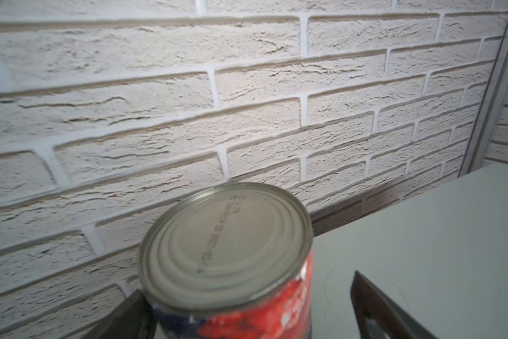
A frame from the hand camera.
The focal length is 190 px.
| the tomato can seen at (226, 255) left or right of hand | Left. |
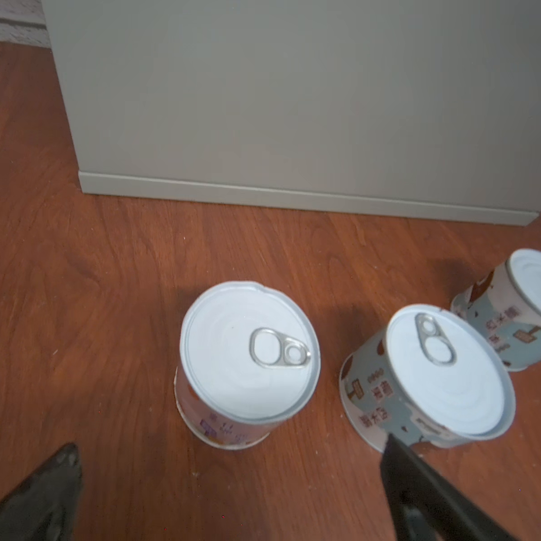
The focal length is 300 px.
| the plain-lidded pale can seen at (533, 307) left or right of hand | Right. |
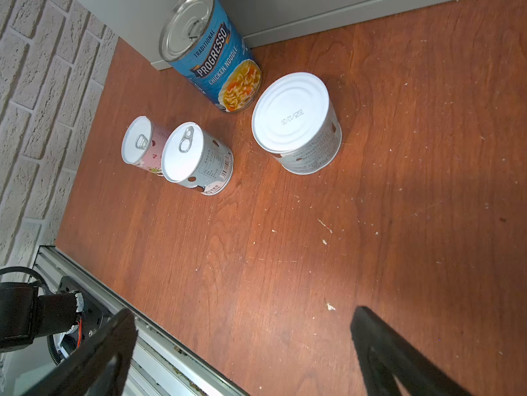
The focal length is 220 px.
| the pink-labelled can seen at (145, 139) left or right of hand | Left. |
